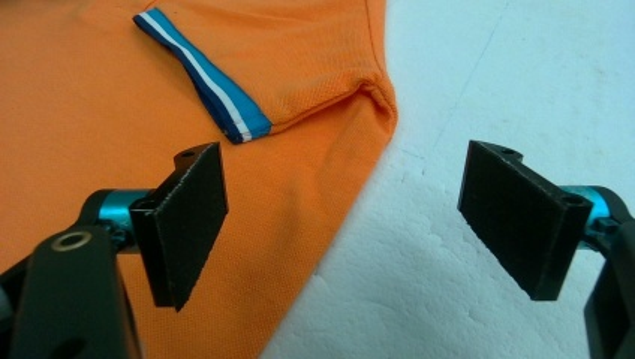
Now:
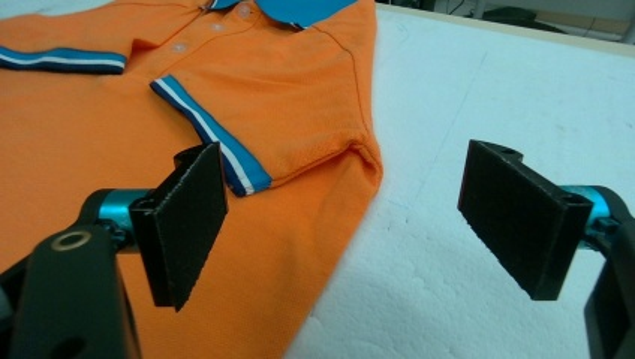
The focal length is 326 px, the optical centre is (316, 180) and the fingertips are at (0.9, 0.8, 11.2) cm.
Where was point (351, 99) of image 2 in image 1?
[362, 36]
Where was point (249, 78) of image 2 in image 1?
[246, 12]
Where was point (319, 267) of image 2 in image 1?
[325, 221]
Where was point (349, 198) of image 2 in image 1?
[359, 146]
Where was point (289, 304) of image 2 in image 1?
[291, 261]
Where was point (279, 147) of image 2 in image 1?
[280, 88]
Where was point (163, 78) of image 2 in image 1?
[148, 11]
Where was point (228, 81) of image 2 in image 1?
[221, 16]
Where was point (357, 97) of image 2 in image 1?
[368, 34]
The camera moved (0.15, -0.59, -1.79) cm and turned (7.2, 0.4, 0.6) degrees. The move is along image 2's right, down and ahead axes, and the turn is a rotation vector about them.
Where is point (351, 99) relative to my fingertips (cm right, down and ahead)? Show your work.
Match in image 1: (362, 36)
Lens distortion: small
Without the rotation = (362, 36) rotated by (-7.2, -0.4, -0.6) degrees = (356, 82)
Shift in y = 82 − 99 = -17 px
Pixels from centre = 82 − 180 = -98 px
Depth = (focal length × move down − pixels from centre × move ahead) / shift = (326 × (-0.59) − (-98) × (-1.79)) / (-17) = (-192.34 − 175.42) / (-17) = -367.76 / (-17) = 21.6 cm
Right of the camera = (x − centre x) × depth / focal length = (351 − 316) × 21.6 / 326 = 2.3 cm
Down from the camera = (y − centre y) × depth / focal length = (99 − 180) × 21.6 / 326 = -5.4 cm
From the fingertips = (right, down, depth) − fingertips = (2.3, -5.4, 21.6) − (0.9, 0.8, 11.2) = (1.4, -6.2, 10.4) cm
Between the fingers? no
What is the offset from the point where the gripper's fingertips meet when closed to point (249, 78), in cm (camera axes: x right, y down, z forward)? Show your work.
Match in image 1: (246, 12)
Lens distortion: small
Without the rotation = (246, 12) rotated by (-7.2, -0.4, -0.6) degrees = (246, 61)
Shift in y = 61 − 78 = -17 px
Pixels from centre = 61 − 180 = -119 px
Depth = (focal length × move down − pixels from centre × move ahead) / shift = (326 × (-0.59) − (-119) × (-1.79)) / (-17) = (-192.34 − 213.01) / (-17) = -405.35 / (-17) = 23.8 cm
Right of the camera = (x − centre x) × depth / focal length = (249 − 316) × 23.8 / 326 = -4.9 cm
Down from the camera = (y − centre y) × depth / focal length = (78 − 180) × 23.8 / 326 = -7.4 cm
From the fingertips = (right, down, depth) − fingertips = (-4.9, -7.4, 23.8) − (0.9, 0.8, 11.2) = (-5.8, -8.2, 12.6) cm
Between the fingers? no
